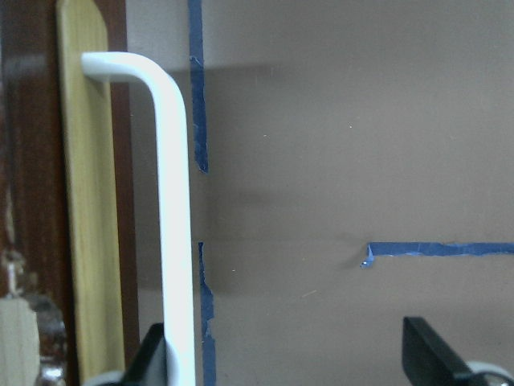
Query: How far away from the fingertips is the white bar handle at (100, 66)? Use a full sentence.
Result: The white bar handle at (100, 66) lies roughly 128 mm from the fingertips.
